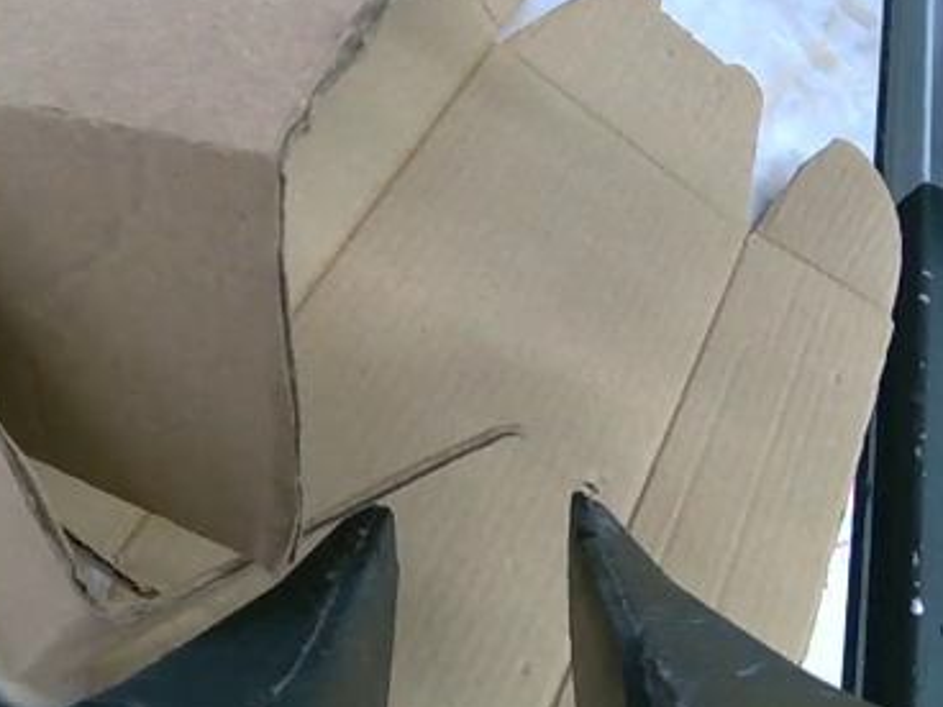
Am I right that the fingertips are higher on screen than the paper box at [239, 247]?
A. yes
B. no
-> B.
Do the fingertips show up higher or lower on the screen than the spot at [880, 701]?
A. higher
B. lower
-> A.
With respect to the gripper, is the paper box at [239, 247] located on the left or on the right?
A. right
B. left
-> B.
